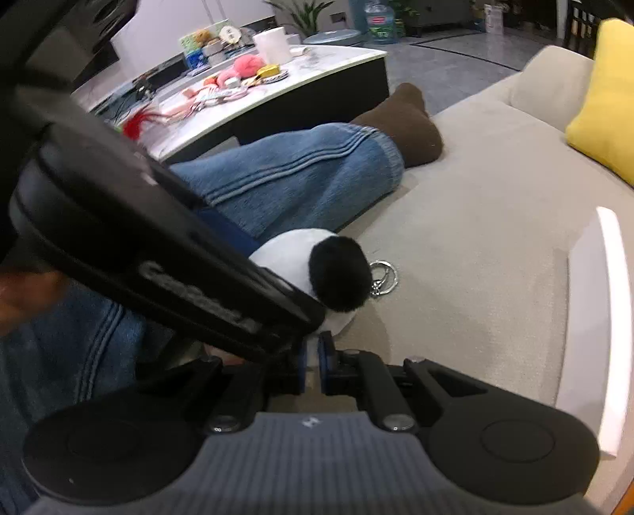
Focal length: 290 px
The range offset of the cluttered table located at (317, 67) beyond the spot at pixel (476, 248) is 38.4 cm.
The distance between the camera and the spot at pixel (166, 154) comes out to 49.5 cm.
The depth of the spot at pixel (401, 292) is 20.0 cm.
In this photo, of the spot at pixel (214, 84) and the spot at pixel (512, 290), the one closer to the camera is the spot at pixel (512, 290).
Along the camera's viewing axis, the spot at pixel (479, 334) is 16.6 cm out.
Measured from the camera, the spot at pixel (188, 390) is 6.5 cm away.
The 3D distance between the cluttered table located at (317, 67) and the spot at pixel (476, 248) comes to 61.1 cm.
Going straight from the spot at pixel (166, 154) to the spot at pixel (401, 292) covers 51.8 cm.
